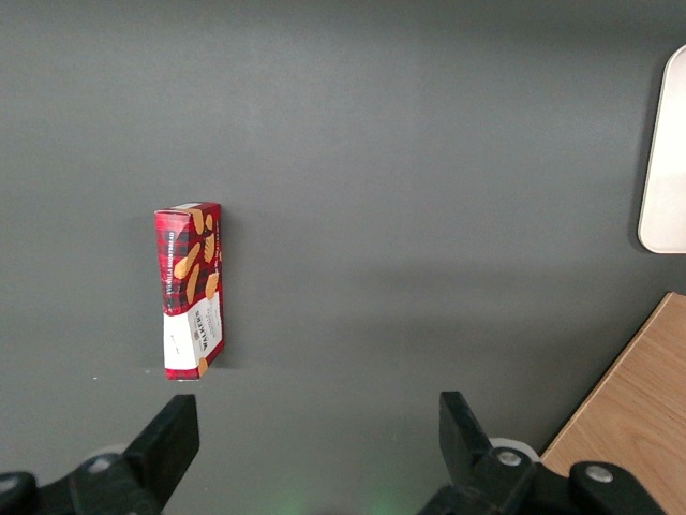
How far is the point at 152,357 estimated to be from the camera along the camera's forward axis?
1.895 feet

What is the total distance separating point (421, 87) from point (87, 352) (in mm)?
565

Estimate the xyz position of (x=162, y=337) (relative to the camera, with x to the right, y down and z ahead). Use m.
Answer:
(-0.270, 0.109, 0.608)

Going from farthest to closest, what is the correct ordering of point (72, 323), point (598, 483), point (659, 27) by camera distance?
1. point (72, 323)
2. point (659, 27)
3. point (598, 483)

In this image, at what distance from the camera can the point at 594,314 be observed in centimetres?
57.4

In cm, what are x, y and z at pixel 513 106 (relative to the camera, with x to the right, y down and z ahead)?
(20.5, -19.1, 50.6)

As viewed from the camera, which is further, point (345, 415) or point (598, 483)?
point (345, 415)

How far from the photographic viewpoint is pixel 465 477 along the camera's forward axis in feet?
0.32

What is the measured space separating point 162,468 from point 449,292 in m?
0.49

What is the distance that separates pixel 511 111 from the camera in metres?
0.51

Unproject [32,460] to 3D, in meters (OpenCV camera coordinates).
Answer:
(-0.481, 0.303, 0.636)

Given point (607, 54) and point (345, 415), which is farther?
point (345, 415)

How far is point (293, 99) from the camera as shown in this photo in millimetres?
500

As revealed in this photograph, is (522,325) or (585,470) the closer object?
(585,470)

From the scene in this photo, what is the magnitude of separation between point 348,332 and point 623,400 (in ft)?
1.20

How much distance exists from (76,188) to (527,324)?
0.62 m

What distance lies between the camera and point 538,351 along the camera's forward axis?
588 mm

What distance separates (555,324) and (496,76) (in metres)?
0.34

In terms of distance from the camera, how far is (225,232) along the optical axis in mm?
539

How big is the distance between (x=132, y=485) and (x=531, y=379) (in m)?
0.61

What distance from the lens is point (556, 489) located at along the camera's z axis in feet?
0.31

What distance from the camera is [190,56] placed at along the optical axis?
0.49 metres

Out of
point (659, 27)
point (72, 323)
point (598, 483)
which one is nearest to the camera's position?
point (598, 483)
